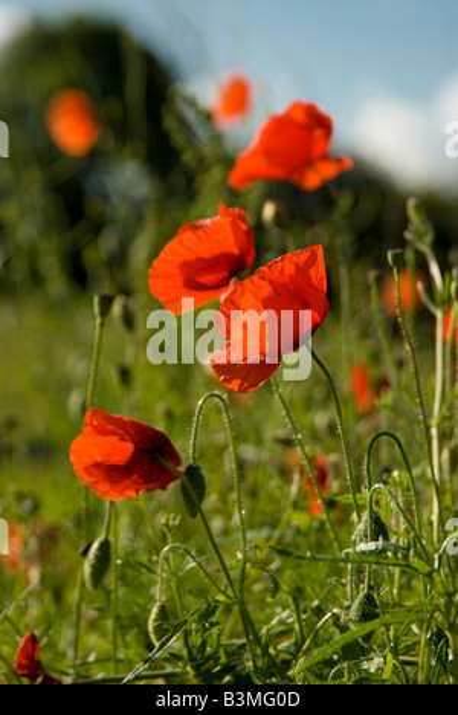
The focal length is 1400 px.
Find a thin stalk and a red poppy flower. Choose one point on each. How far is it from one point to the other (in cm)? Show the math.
Thin stalk: pixel (84, 489), depth ≈ 61.7 cm
Red poppy flower: pixel (270, 318), depth ≈ 51.5 cm
Offset across the image ≈ 10.8 cm
Depth offset = 61.7 − 51.5 = 10.2 cm
Straight-line distance = √(offset across the image² + depth offset²) = √(10.8² + 10.2²) = 14.9 cm
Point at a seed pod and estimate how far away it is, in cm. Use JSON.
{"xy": [96, 562], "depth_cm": 56.2}
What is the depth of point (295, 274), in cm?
51.0
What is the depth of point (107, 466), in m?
0.535
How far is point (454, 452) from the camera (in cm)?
65.8
